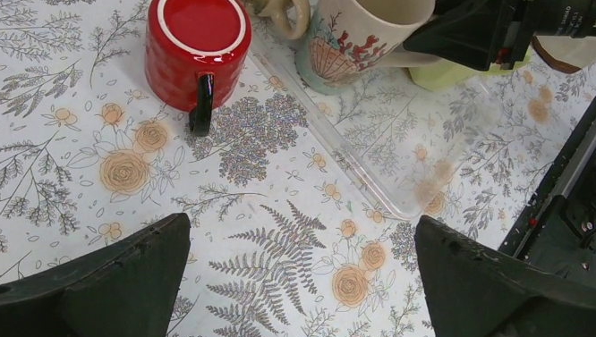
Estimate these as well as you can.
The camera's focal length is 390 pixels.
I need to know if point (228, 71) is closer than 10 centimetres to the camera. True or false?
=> false
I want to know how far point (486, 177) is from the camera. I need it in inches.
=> 19.2 inches, roughly.
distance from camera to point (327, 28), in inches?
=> 13.8 inches from the camera.
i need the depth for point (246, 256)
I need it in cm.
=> Roughly 35.4 centimetres.
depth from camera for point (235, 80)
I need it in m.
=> Somewhere near 0.364 metres.
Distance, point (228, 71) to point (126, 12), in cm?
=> The distance is about 14.3 centimetres.
